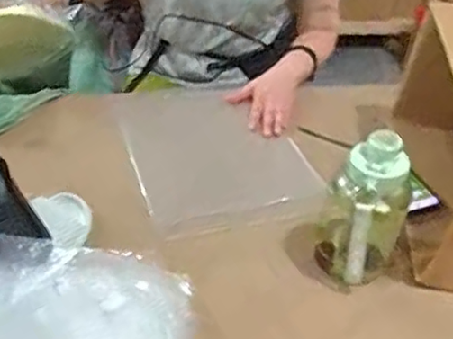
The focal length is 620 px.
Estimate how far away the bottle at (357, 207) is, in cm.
83.6
